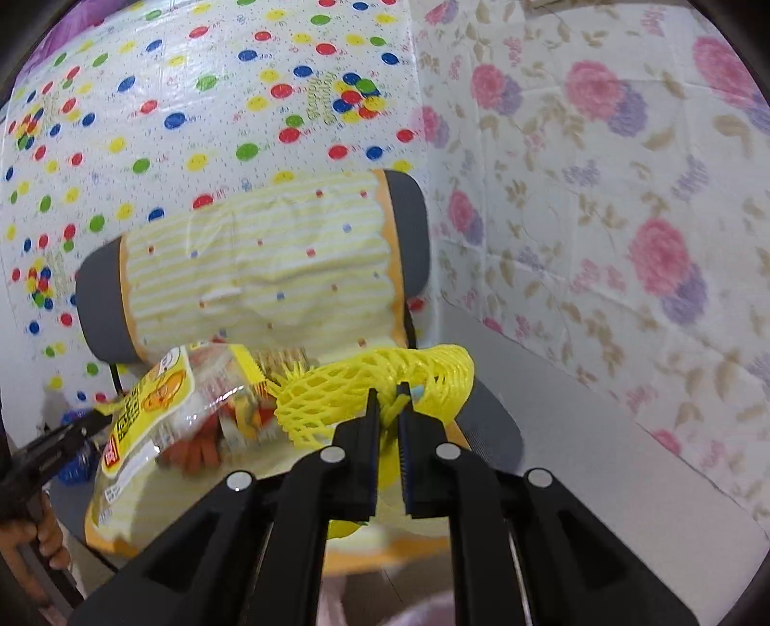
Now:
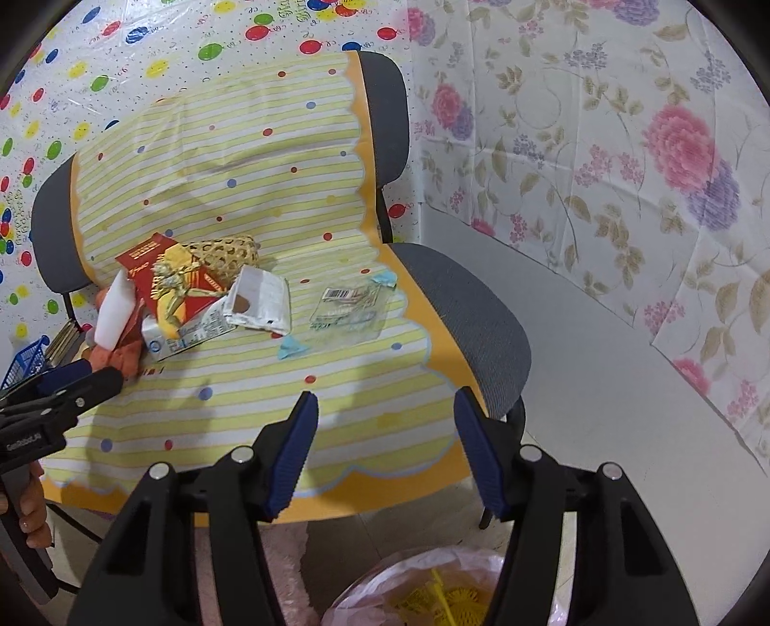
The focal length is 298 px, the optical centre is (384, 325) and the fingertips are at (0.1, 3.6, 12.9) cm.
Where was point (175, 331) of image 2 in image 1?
[253, 434]
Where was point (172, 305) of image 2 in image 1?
[247, 411]
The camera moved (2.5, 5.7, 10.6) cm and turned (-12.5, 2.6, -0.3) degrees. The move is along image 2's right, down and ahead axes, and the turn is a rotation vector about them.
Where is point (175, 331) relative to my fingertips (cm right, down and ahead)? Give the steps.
In image 1: (253, 434)
Lens distortion: too large to triangulate
Estimated depth ~ 24.0 cm
Right of the camera ~ -20.6 cm
Down from the camera ~ 0.6 cm
From the fingertips = (right, down, depth) - fingertips = (-20.6, 0.6, 24.0) - (0.1, 3.6, 12.9) = (-20.7, -3.0, 11.1) cm
Between the fingers? no
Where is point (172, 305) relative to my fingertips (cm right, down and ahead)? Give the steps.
In image 1: (247, 411)
Lens distortion: too large to triangulate
Estimated depth ~ 25.2 cm
Right of the camera ~ -22.1 cm
Down from the camera ~ -2.1 cm
From the fingertips = (right, down, depth) - fingertips = (-22.1, -2.1, 25.2) - (0.1, 3.6, 12.9) = (-22.2, -5.7, 12.3) cm
Between the fingers? no
